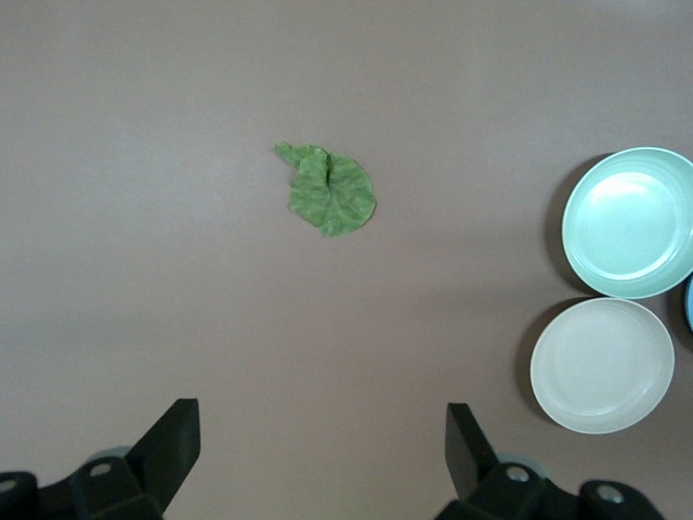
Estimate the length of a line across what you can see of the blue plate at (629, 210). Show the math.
Physical size ~ 19.5 cm
Opposite edges: (627, 150), (627, 298)
Size in the image = 298 - 150 = 148 px
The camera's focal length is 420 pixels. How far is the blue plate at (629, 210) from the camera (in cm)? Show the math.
Distance = focal length * physical size / size in the image = 420 * 19.5 / 148 = 55.3 cm
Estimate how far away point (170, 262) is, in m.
0.573
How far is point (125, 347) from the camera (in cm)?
59.1
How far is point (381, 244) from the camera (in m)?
0.571
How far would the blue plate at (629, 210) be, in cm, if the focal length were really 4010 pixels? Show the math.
Distance = focal length * physical size / size in the image = 4010 * 19.5 / 148 = 528.3 cm
